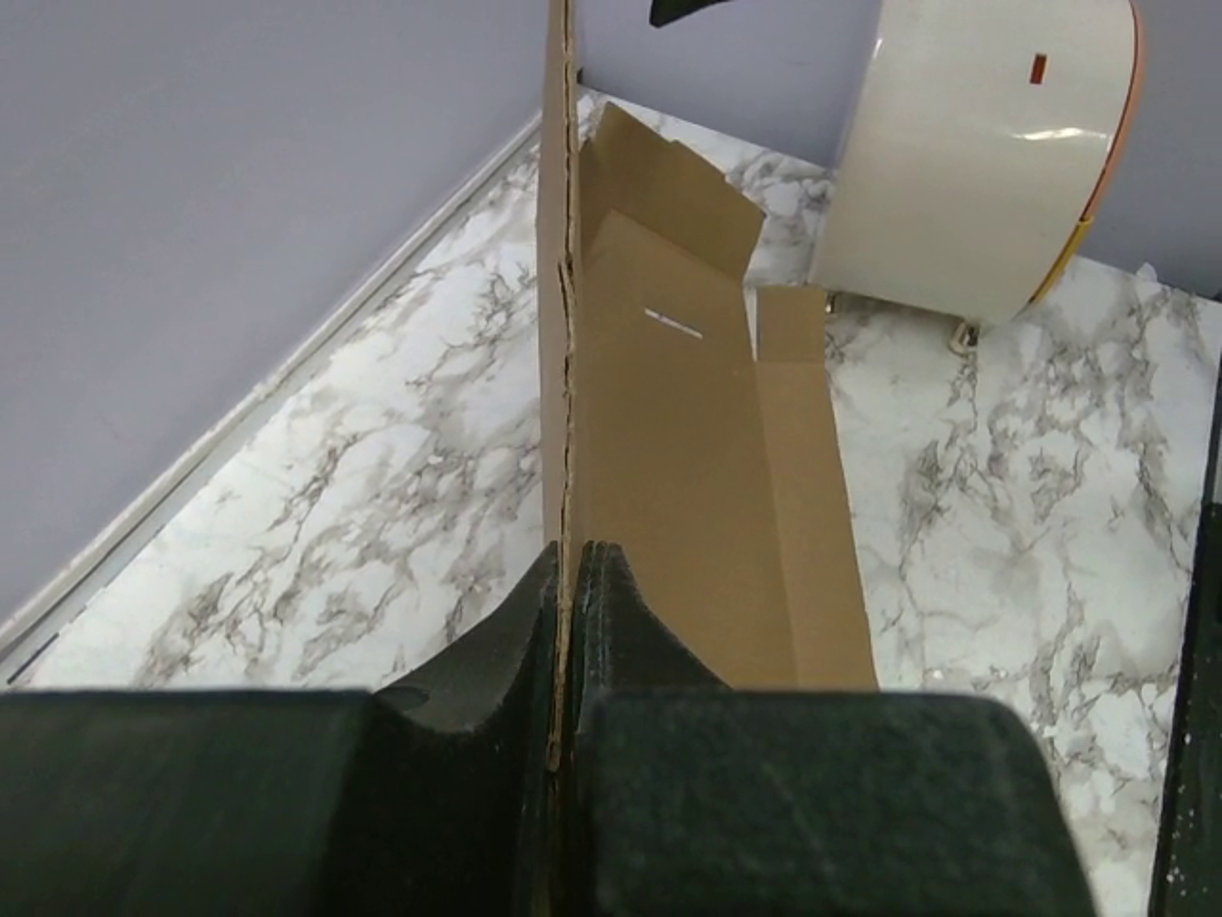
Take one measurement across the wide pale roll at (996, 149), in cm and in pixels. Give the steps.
Physical size ≈ 17.1 cm
Edges: (854, 113), (1107, 177)
Size in the image = √((1107 − 854)² + (177 − 113)²) = 261 px
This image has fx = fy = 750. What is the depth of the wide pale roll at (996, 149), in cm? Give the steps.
Depth = focal length × physical size ÷ size in the image = 750 × 17.1 ÷ 261 = 49.1 cm
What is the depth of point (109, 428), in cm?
53.6
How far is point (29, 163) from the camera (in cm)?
42.0
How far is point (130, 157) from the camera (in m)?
0.470
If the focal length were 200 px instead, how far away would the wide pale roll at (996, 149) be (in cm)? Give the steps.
Depth = focal length × physical size ÷ size in the image = 200 × 17.1 ÷ 261 = 13.1 cm
